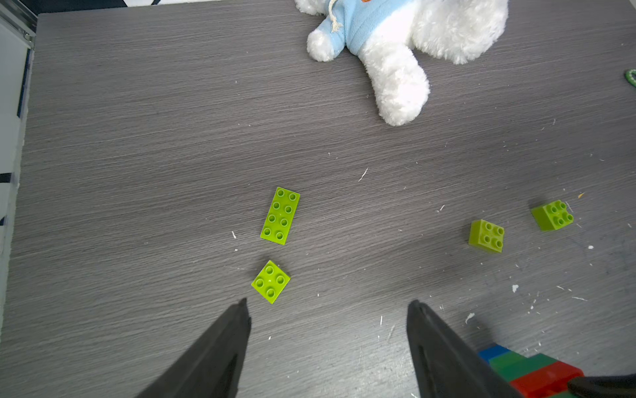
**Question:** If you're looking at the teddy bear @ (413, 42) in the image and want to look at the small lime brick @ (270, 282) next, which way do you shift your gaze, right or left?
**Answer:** left

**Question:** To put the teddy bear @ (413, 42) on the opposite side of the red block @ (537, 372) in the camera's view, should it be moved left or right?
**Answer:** right

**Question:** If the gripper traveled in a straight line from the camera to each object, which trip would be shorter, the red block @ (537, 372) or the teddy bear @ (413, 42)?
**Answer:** the red block

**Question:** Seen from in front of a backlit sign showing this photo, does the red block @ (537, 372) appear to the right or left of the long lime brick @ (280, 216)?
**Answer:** right

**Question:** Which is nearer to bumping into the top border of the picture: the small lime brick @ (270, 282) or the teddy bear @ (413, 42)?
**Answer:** the teddy bear

